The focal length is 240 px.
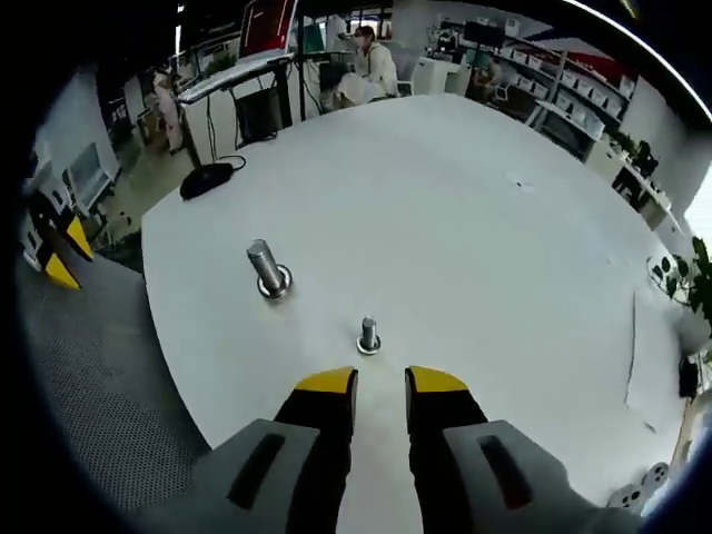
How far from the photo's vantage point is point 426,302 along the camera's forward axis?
0.23 metres

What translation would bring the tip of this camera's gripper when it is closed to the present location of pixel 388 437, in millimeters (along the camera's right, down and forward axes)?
(2, 84, 25)

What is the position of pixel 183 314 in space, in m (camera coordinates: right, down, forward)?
(-0.217, 0.055, 0.200)

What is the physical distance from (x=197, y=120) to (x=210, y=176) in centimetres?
168.0

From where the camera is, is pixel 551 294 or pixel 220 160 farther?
pixel 220 160

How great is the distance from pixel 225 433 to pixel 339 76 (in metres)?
2.78

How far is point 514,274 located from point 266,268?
272 mm

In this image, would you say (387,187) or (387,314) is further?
(387,187)

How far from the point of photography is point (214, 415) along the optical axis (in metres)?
0.15

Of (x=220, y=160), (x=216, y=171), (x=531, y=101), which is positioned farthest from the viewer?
(x=531, y=101)

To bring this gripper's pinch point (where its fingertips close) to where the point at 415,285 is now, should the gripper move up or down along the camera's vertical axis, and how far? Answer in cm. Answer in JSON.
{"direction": "up", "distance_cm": 3.5}

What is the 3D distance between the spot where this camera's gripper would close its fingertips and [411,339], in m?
0.08

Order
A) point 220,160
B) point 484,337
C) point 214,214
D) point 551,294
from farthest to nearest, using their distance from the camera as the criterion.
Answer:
1. point 220,160
2. point 214,214
3. point 551,294
4. point 484,337

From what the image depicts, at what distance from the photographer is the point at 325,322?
0.690 ft

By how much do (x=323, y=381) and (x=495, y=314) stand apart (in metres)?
0.20

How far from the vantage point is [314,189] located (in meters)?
0.32

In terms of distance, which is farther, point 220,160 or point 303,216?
point 220,160

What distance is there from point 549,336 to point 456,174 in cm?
29.4

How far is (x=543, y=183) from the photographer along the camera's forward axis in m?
0.40

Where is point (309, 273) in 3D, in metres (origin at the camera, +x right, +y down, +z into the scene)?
(-0.066, 0.008, 0.240)

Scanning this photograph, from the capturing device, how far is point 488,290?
23.6 centimetres

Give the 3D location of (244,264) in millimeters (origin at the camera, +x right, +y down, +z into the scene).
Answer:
(-148, -2, 242)

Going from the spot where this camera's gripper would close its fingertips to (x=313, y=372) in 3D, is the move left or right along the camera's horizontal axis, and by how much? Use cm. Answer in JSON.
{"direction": "left", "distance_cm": 6.2}

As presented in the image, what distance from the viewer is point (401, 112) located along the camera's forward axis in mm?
546

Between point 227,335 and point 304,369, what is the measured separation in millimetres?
88

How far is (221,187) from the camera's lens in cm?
33.0

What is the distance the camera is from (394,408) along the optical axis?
0.17m
